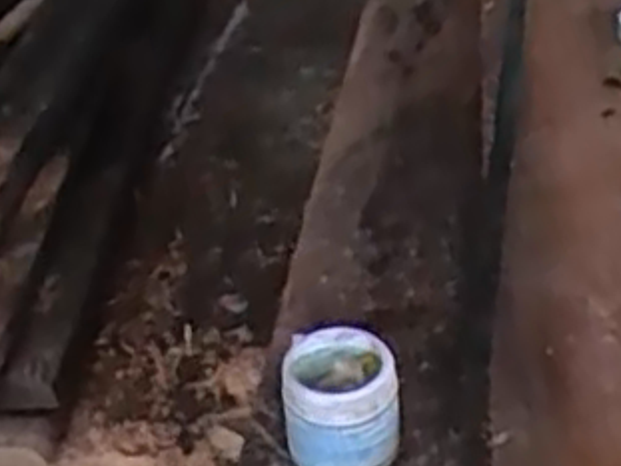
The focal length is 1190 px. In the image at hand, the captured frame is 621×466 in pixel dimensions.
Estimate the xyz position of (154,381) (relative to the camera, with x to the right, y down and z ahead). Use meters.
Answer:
(-0.264, 0.251, 2.006)

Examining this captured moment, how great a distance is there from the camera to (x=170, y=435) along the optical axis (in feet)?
6.325

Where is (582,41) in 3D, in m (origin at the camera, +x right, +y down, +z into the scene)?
(0.236, -0.167, 1.055)

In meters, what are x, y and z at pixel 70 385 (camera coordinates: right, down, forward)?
(-0.415, 0.264, 2.039)

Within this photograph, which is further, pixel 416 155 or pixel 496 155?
pixel 416 155

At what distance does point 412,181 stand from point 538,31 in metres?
0.198

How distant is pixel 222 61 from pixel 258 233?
0.583m

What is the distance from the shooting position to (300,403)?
0.716 meters

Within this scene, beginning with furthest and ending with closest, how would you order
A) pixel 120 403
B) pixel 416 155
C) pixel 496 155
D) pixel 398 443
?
pixel 120 403, pixel 416 155, pixel 496 155, pixel 398 443

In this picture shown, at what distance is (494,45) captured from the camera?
1.078 m

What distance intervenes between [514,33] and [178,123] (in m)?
1.521

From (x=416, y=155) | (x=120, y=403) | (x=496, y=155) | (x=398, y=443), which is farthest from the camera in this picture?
(x=120, y=403)

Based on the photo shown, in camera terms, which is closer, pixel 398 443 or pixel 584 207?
pixel 398 443

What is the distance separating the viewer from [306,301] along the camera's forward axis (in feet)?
2.870

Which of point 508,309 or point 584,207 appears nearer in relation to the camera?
point 508,309

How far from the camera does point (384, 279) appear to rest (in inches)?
35.90

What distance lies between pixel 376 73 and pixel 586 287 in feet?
1.423

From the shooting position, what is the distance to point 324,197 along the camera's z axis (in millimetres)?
1003

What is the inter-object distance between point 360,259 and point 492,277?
0.146m

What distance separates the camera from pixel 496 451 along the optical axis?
2.226 feet

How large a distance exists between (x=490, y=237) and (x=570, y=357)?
14.1cm

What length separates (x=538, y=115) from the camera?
3.154 ft

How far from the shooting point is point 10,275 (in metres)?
1.950
